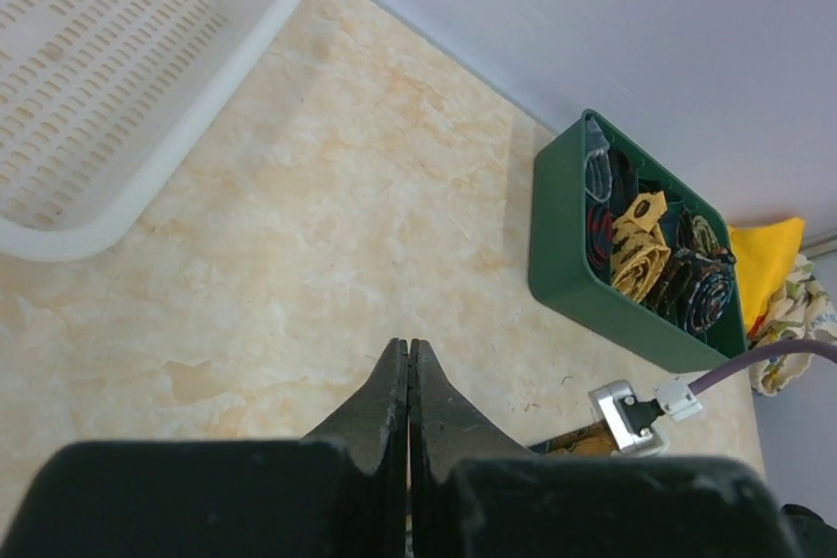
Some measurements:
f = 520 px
| remaining fingertip advance to the white basket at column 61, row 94 | 238 mm |
| the white basket left or right of hand | Left |
